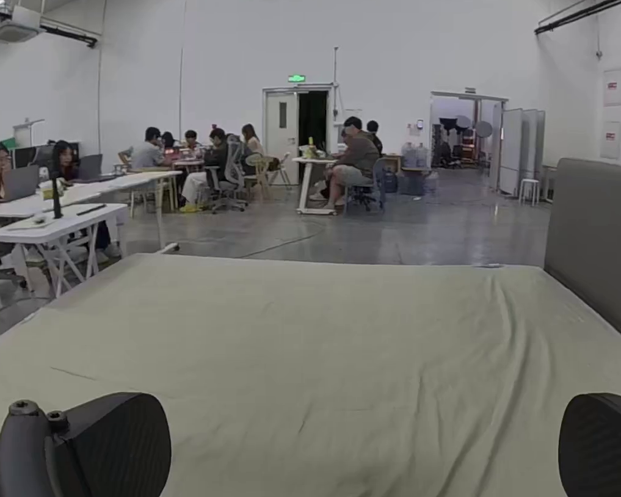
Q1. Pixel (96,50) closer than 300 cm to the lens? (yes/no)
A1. No

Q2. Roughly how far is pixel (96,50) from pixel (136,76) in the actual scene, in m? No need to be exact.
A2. 1.68

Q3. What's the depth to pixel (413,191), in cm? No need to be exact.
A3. 603

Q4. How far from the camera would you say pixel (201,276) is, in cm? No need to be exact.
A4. 138

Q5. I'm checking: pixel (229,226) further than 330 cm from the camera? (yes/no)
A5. Yes

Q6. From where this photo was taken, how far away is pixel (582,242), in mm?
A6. 992

